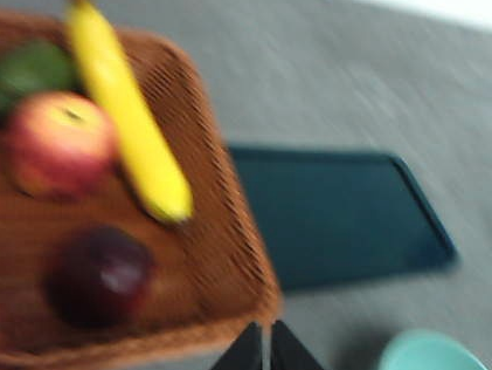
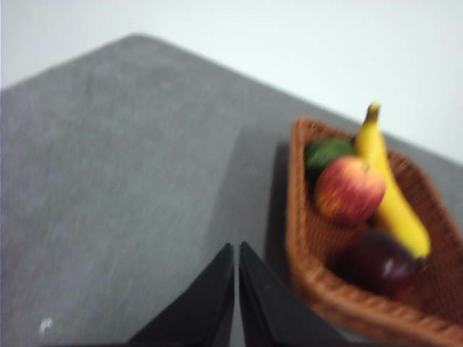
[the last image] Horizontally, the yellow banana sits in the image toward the right.
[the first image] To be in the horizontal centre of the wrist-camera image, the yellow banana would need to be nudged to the right.
